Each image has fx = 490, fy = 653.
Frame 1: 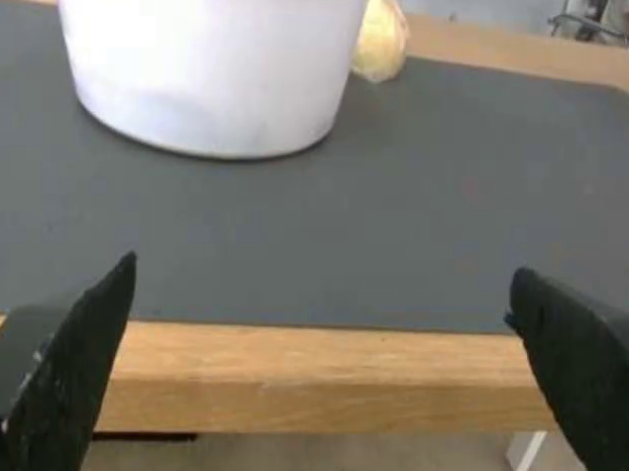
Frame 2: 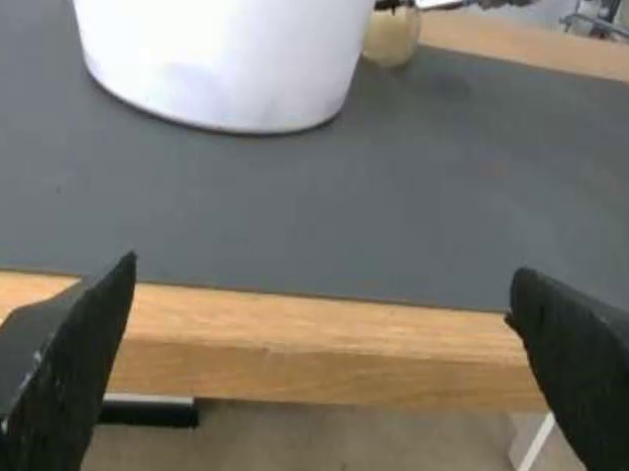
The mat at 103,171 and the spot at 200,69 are 0.07 m apart.
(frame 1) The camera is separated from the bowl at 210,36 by 0.27 m.
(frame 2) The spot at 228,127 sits 0.31 m from the camera.
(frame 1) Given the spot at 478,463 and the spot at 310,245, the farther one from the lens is the spot at 478,463.
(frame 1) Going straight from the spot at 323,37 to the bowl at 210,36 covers 0.07 m.
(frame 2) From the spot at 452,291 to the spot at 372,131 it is 0.15 m.
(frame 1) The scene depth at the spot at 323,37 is 0.30 m.
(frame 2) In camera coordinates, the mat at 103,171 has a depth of 0.25 m.
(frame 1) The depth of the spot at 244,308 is 0.22 m.
